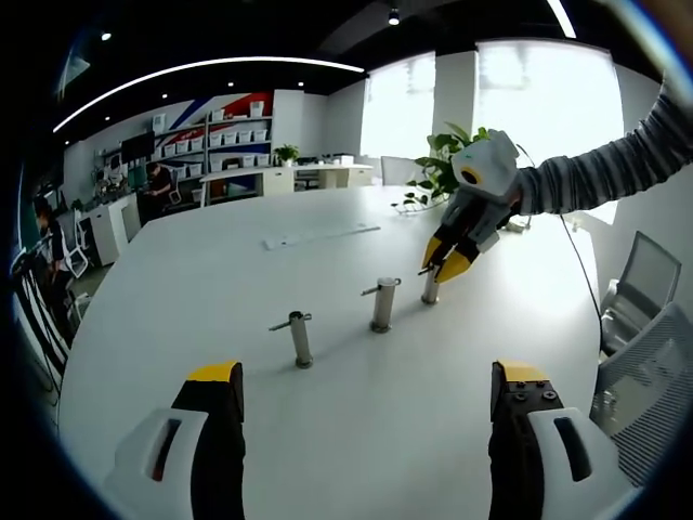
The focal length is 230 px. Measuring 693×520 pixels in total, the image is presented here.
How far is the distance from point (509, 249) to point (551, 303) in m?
0.259

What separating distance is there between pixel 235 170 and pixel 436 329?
392.7 centimetres

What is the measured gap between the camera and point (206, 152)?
3557mm

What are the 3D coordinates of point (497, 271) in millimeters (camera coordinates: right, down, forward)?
(281, 13, 417)

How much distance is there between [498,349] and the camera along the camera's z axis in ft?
0.760

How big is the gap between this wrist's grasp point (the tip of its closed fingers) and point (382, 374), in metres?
0.104

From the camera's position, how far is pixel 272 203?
2.700ft

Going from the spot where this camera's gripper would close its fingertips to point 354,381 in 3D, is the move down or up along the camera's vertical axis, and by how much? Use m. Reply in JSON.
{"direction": "down", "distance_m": 0.051}

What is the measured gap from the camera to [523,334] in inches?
9.93

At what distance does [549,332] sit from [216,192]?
5.220 metres

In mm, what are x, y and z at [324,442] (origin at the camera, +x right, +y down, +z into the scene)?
(-29, 139, 139)

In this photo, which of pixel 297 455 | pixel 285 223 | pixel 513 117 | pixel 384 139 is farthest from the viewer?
pixel 384 139

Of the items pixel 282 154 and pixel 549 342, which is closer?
pixel 549 342

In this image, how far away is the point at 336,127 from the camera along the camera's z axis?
4.639m

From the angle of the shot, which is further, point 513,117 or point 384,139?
point 384,139

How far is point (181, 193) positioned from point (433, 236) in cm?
530.2

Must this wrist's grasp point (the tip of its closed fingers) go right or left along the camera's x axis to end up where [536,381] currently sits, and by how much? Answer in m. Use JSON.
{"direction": "right", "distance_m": 0.073}

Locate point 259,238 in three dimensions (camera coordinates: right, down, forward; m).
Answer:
(-0.237, -0.061, 0.492)

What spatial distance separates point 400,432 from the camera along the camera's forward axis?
0.150 m

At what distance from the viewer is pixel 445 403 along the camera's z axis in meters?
0.174

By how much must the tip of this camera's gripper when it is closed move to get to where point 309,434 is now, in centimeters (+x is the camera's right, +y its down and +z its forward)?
(-4.6, 7.7, 2.8)

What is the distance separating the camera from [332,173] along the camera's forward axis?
3.439m

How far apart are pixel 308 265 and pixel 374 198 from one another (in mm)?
652

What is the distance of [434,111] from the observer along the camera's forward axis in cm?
242.2

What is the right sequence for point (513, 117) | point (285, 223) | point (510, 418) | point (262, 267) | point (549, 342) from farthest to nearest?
point (513, 117), point (285, 223), point (262, 267), point (549, 342), point (510, 418)

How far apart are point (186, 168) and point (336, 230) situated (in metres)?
5.042
